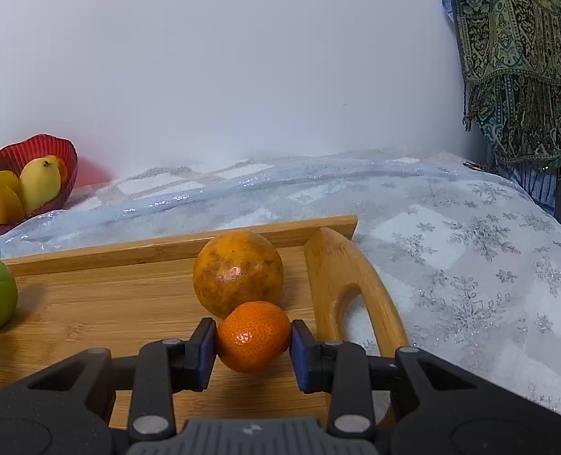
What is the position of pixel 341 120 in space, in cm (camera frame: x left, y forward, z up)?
(-11.0, 58.9, 19.0)

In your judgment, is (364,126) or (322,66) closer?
(322,66)

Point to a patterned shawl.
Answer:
[534,40]

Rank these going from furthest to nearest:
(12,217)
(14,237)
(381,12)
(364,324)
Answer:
(381,12) → (12,217) → (14,237) → (364,324)

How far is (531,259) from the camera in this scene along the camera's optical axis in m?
0.237

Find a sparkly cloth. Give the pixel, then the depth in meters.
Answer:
[488,249], 0.258 meters

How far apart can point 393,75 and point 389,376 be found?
1.911ft

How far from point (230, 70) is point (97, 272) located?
16.61 inches

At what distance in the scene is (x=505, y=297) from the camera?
204 millimetres

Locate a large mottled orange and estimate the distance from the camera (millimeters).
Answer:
(239,274), 179 millimeters

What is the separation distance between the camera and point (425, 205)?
1.102 ft

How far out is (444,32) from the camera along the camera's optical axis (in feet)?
1.654

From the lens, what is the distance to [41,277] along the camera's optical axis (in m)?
0.266

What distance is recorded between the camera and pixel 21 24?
0.452 metres

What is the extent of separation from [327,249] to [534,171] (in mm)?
475

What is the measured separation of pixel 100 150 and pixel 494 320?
672 mm

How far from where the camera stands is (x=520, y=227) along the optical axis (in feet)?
0.945

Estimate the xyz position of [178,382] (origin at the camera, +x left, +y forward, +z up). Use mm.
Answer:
(30, 93, -46)

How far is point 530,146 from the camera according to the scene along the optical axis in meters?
0.450

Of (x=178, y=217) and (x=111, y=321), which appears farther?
(x=178, y=217)
